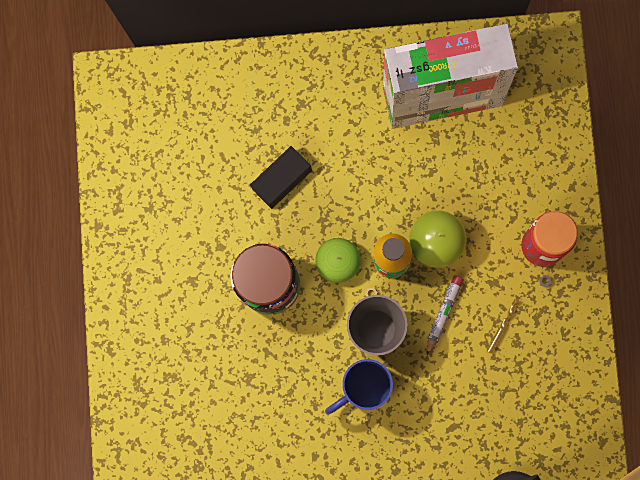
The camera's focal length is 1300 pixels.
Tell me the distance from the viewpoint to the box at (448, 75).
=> About 171 cm from the camera.
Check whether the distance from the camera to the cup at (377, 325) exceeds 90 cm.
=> Yes.
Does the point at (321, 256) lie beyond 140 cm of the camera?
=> Yes.
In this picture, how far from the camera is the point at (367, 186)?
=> 192 cm.
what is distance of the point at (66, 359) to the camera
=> 267 cm, roughly.
